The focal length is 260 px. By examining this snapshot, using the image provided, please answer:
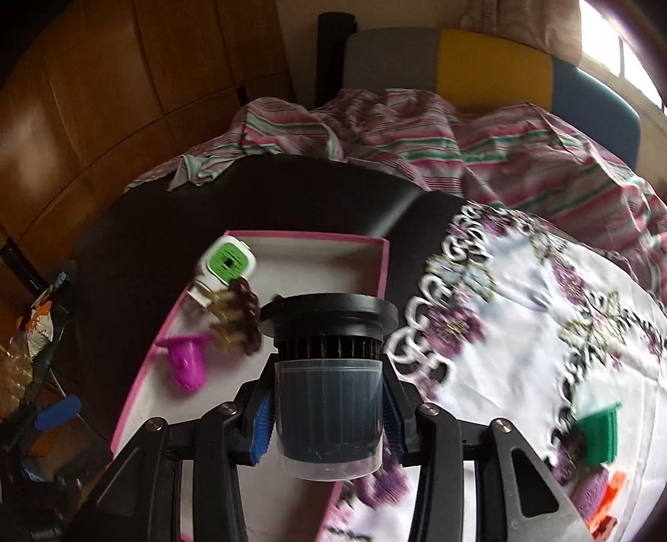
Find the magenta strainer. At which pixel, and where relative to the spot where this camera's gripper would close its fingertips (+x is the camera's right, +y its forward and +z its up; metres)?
[185, 362], offset (-0.118, 0.052, -0.022)

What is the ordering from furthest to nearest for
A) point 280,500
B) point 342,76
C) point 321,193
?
point 342,76, point 321,193, point 280,500

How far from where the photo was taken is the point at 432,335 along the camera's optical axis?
209 mm

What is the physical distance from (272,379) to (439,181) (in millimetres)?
506

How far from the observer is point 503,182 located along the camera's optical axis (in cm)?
41.4

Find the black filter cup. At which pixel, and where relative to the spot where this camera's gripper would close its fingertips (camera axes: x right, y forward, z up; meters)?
[329,387], offset (-0.001, -0.047, 0.004)

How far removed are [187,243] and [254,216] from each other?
114 mm

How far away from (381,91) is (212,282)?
0.902 m

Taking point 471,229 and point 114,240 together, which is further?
point 114,240

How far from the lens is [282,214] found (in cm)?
35.7

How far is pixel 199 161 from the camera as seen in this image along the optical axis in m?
0.496

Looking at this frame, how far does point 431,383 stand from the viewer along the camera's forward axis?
0.183 metres

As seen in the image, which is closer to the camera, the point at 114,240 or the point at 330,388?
the point at 330,388

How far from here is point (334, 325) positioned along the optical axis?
0.087 metres

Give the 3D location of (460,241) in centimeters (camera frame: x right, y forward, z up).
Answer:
(15.8, 27.3, 5.9)

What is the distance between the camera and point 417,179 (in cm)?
42.5

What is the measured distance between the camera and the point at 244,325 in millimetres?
186

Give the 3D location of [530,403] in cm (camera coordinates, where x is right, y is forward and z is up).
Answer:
(17.8, 15.5, -9.9)

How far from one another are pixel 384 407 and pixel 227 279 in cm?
19.7

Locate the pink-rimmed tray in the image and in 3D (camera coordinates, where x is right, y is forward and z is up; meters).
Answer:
(385,267), at (0.050, 0.218, 0.020)
